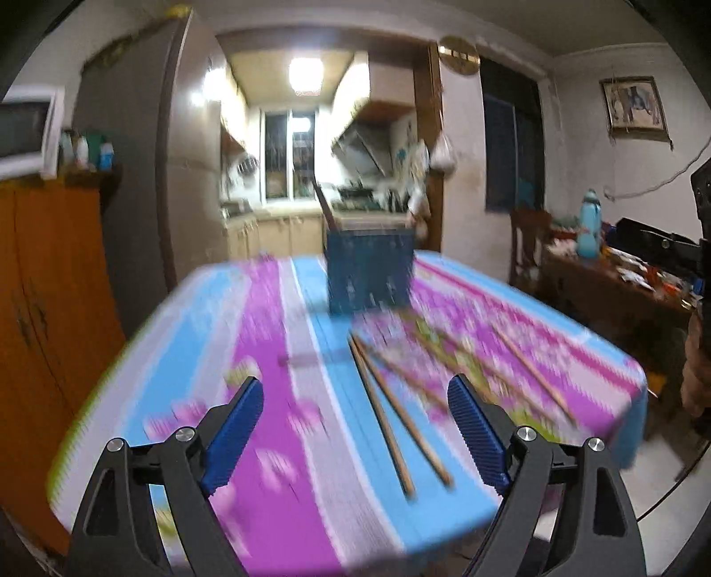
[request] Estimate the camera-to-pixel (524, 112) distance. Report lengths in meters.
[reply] approx. 1.57 m
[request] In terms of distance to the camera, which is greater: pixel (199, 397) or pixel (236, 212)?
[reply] pixel (236, 212)
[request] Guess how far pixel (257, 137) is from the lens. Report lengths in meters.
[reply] approx. 2.99 m
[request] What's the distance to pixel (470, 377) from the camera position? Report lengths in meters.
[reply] approx. 0.28 m
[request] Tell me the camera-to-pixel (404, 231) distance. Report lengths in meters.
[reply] approx. 0.40 m
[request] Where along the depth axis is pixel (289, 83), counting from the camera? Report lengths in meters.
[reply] approx. 2.24 m
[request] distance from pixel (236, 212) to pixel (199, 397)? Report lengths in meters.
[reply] approx. 2.99 m
